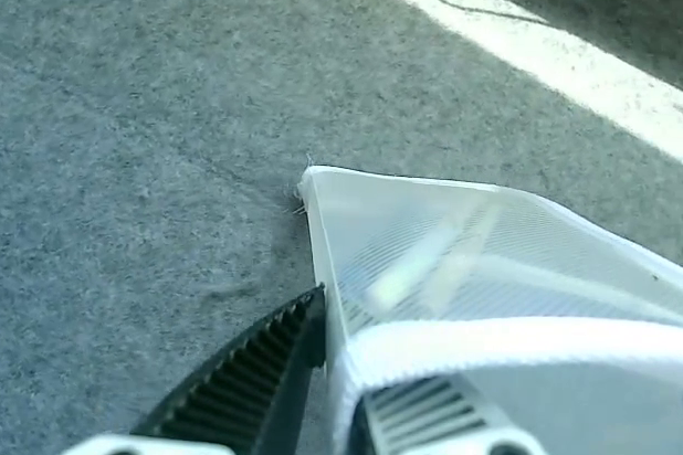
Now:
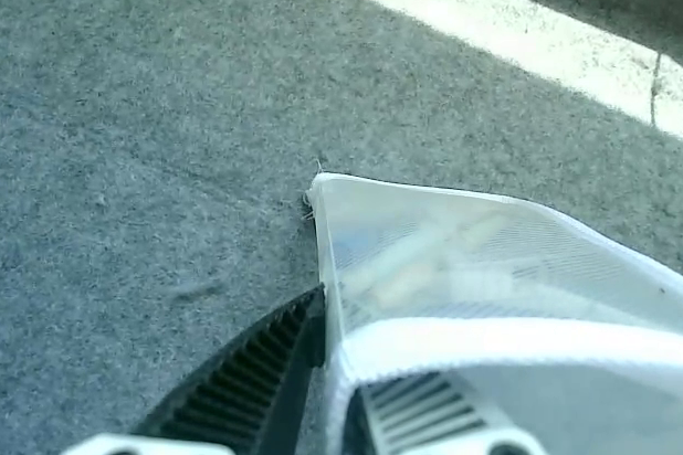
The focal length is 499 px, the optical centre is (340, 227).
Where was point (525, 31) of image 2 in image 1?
[572, 68]
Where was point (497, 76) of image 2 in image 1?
[542, 110]
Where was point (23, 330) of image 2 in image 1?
[57, 313]
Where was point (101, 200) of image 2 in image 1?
[144, 193]
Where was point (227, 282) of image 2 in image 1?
[259, 285]
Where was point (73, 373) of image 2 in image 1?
[101, 360]
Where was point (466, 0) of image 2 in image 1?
[518, 32]
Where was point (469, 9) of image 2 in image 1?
[520, 41]
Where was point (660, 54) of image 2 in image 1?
out of view
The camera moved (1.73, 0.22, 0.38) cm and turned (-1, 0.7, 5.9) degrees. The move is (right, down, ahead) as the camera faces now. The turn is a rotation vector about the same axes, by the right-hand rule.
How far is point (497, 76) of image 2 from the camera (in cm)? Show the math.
In image 1: (542, 110)
Lens distortion: small
Corrected for the turn = (542, 110) rotated by (1, -0.7, -5.9) degrees = (522, 81)
Shift in x = 522 - 497 = 25 px
Pixels from centre = 522 - 340 = 182 px
Depth = (focal length × move right - pixels from centre × move ahead) / shift = (499 × 1.73 - 182 × 0.38) / 25 = (863.27 - 69.16) / 25 = 794.11 / 25 = 31.8 cm
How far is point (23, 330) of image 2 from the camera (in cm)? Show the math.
In image 1: (57, 313)
Lens distortion: small
Corrected for the turn = (57, 313) rotated by (1, -0.7, -5.9) degrees = (60, 334)
Shift in x = 60 - 23 = 37 px
Pixels from centre = 60 - 340 = -280 px
Depth = (focal length × move right - pixels from centre × move ahead) / shift = (499 × 1.73 - (-280) × 0.38) / 37 = (863.27 - (-106.4)) / 37 = 969.67 / 37 = 26.2 cm
